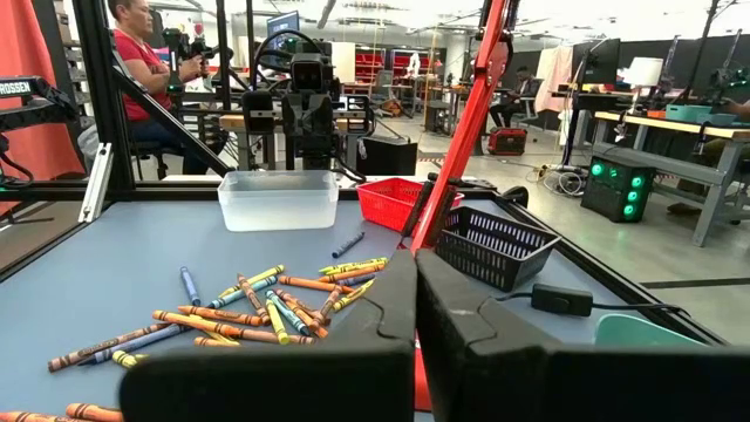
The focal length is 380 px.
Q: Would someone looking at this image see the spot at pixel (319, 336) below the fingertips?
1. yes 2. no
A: 1.
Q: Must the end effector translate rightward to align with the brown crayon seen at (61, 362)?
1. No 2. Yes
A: 1.
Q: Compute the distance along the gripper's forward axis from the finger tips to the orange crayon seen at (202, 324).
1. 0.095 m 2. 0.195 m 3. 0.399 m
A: 2.
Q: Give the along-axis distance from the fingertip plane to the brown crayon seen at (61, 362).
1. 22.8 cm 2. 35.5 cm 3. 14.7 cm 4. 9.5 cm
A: 3.
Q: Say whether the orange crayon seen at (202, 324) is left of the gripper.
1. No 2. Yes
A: 2.
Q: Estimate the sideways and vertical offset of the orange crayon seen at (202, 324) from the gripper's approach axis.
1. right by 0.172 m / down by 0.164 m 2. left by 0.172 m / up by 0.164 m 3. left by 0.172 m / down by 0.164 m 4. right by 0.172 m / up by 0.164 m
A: 3.
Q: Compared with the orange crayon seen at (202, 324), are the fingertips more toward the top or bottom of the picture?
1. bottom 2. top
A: 2.
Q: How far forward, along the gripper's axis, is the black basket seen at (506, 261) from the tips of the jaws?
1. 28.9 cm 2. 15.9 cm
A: 1.
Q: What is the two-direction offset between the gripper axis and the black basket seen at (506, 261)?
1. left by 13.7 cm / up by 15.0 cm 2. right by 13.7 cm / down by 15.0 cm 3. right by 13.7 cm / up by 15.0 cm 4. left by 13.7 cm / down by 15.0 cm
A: 2.
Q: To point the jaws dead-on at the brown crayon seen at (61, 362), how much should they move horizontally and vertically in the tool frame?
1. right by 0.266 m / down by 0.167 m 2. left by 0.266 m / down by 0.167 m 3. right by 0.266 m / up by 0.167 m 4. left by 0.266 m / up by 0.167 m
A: 2.
